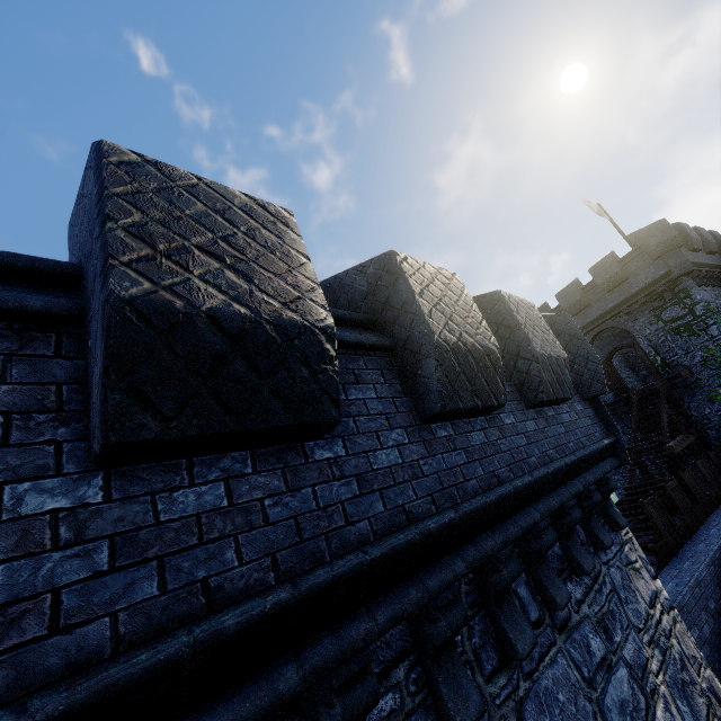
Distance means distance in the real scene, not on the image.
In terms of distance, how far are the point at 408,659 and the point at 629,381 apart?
31746mm

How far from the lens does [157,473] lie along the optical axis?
1853mm

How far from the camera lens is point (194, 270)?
2002 millimetres

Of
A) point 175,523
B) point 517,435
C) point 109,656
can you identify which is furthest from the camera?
point 517,435

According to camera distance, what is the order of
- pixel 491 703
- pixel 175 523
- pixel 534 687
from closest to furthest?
pixel 175 523, pixel 491 703, pixel 534 687

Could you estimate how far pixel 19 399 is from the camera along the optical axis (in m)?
1.66

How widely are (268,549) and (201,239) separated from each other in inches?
72.3

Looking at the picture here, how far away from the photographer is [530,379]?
5164 millimetres

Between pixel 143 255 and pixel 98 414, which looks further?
pixel 143 255

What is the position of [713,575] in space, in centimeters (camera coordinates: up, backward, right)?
(-594, -998, 978)

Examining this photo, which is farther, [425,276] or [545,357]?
[545,357]

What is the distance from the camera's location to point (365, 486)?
265cm

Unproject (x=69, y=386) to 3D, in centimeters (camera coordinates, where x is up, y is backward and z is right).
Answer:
(-13, -181, -146)

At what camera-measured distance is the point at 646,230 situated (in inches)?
776

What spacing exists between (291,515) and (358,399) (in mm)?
1158

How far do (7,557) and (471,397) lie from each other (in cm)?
341

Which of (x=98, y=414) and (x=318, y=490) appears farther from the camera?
(x=318, y=490)

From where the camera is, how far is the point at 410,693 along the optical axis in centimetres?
257

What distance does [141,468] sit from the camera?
5.98 feet

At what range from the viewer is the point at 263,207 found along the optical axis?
8.97ft

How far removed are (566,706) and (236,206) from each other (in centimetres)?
527

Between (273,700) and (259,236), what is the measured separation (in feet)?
8.67

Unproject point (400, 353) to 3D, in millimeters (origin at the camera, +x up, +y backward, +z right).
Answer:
(75, -3674, 408)
